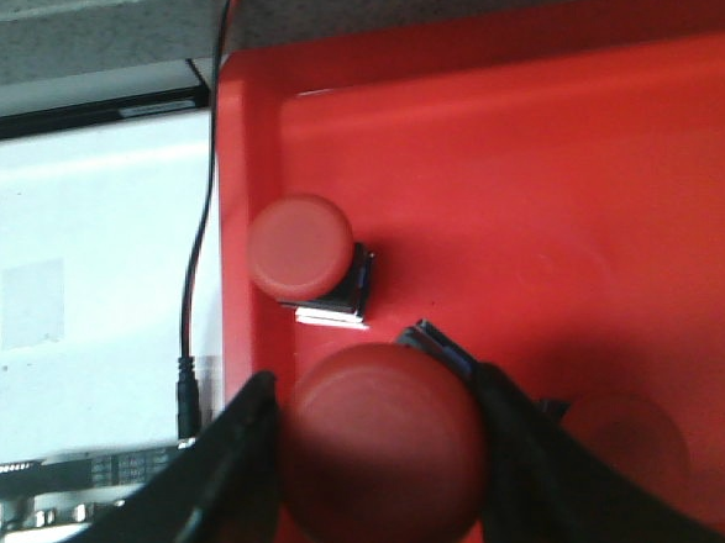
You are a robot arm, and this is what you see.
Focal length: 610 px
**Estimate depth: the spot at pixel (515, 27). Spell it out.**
Two hundred seventy-three millimetres.

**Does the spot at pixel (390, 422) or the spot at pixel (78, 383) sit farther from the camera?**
The spot at pixel (78, 383).

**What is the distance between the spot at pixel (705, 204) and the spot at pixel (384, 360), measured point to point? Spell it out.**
Two hundred thirty-six millimetres.

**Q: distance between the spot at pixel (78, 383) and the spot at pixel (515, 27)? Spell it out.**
Two hundred fifty-six millimetres.

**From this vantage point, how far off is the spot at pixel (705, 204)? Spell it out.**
Two hundred seventy-five millimetres.

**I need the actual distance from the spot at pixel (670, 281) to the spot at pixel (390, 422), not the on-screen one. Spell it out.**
Two hundred eighteen millimetres.

